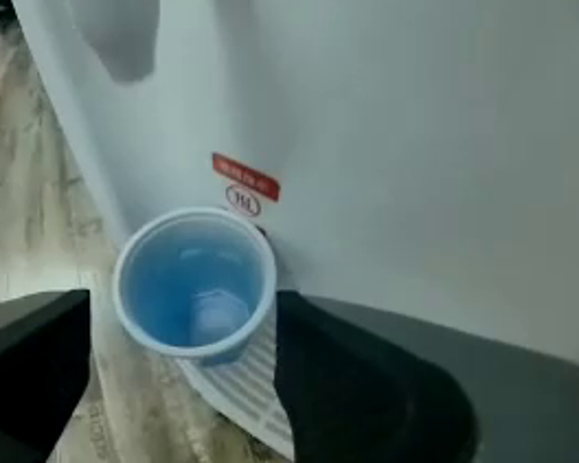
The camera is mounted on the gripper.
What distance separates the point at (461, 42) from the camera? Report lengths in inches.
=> 2.8 in.
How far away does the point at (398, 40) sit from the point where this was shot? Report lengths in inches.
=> 3.0 in.
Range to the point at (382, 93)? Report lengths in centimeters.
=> 8.9 cm.
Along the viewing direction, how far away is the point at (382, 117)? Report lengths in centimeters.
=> 9.4 cm.
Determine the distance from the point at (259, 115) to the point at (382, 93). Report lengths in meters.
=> 0.047 m.
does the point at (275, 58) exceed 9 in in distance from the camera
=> No.
